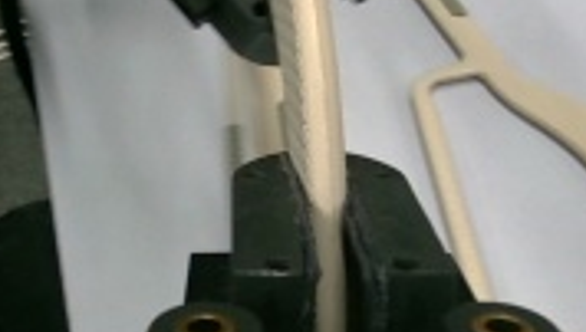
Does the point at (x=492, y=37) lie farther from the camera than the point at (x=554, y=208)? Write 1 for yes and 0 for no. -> 1
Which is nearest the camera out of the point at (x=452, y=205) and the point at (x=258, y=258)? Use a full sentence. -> The nearer to the camera, of the point at (x=452, y=205) and the point at (x=258, y=258), is the point at (x=258, y=258).
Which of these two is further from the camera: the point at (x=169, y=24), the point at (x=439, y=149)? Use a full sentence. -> Comparing the point at (x=169, y=24) with the point at (x=439, y=149), the object at greater depth is the point at (x=169, y=24).
